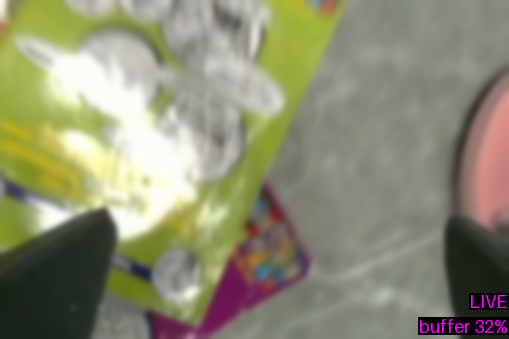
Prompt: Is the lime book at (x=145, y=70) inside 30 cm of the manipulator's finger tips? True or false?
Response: true

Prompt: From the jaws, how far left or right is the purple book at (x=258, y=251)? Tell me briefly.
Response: Should be 1.8 cm left.

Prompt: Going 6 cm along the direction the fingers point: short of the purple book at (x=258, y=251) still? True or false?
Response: true

